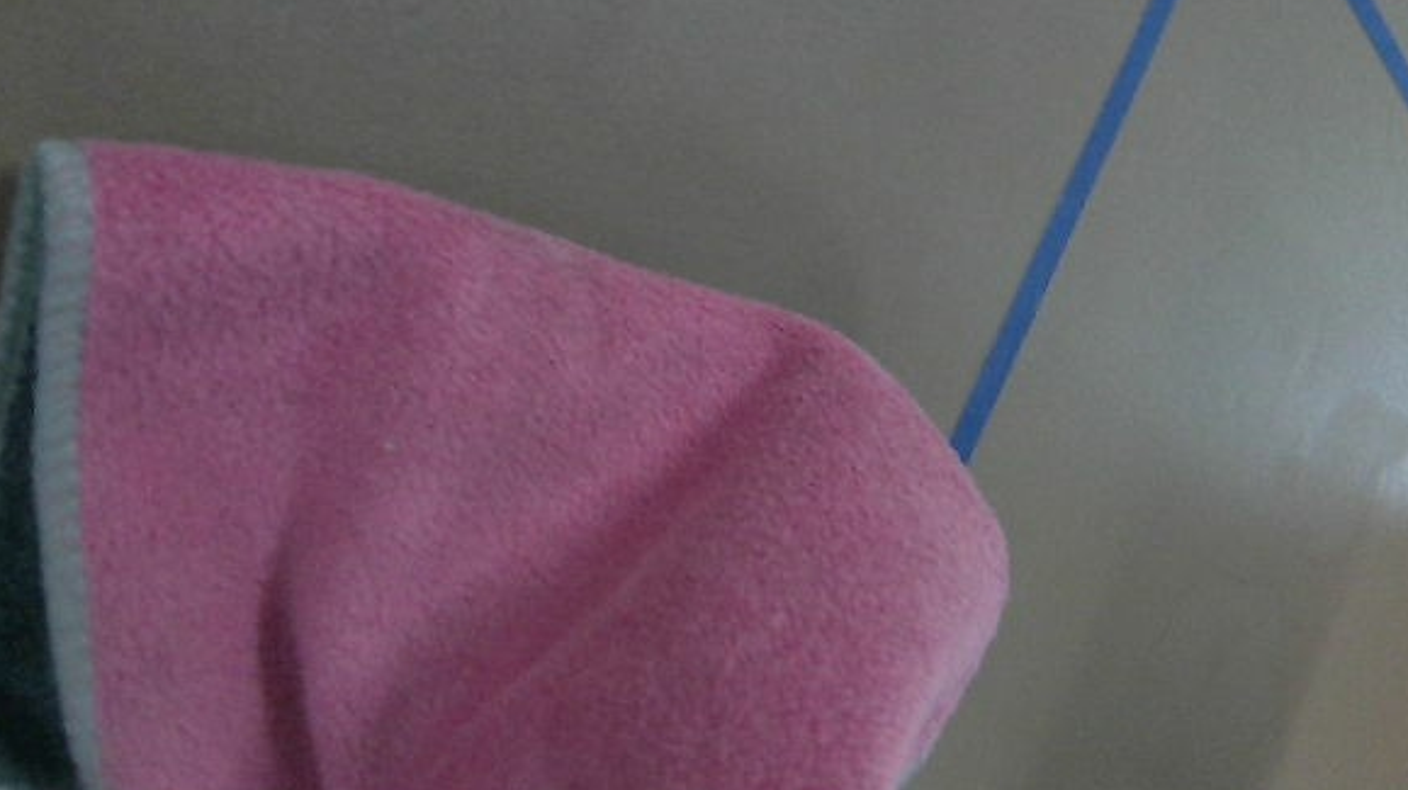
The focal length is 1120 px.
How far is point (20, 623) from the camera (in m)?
0.166
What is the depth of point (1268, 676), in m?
0.406
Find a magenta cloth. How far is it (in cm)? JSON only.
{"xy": [526, 565], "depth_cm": 18.2}
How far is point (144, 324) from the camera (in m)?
0.158
